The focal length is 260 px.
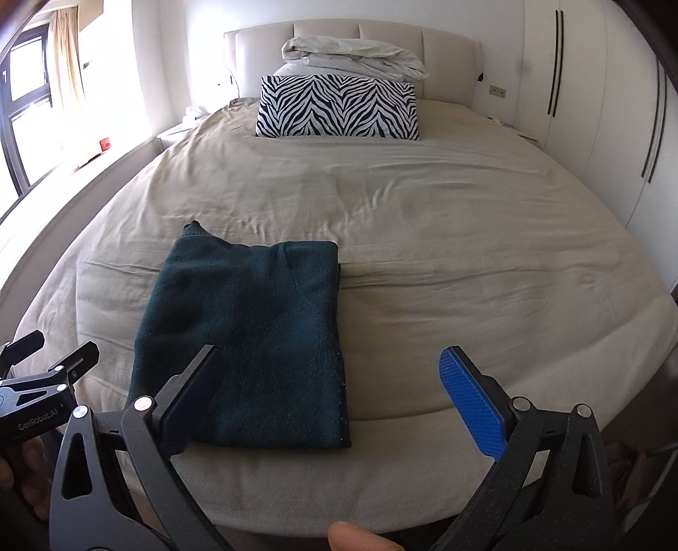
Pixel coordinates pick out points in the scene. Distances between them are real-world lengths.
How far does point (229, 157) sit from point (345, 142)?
374mm

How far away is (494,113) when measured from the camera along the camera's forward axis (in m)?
1.726

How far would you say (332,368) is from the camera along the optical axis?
0.238 meters

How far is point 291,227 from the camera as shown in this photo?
1.480 feet

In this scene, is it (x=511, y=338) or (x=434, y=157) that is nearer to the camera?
(x=511, y=338)

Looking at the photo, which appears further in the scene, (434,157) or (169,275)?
(434,157)

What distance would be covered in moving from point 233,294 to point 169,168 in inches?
26.81

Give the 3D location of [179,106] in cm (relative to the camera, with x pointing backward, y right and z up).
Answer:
(-156.4, -127.0, 140.1)

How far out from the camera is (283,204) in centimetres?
50.7

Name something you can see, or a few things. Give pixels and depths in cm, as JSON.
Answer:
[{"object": "zebra-print pillow", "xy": [336, 108], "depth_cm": 83.2}, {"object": "bundled white duvet", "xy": [354, 55], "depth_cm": 82.9}]

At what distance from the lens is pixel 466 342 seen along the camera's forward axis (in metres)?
0.297

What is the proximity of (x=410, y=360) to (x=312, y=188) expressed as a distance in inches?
16.33

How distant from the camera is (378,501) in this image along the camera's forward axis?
177 millimetres

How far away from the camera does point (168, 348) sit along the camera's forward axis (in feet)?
0.799

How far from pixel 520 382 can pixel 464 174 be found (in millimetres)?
571

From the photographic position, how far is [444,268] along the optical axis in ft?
1.261

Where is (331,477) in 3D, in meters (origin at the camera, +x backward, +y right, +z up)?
(-0.196, -0.002, -0.190)
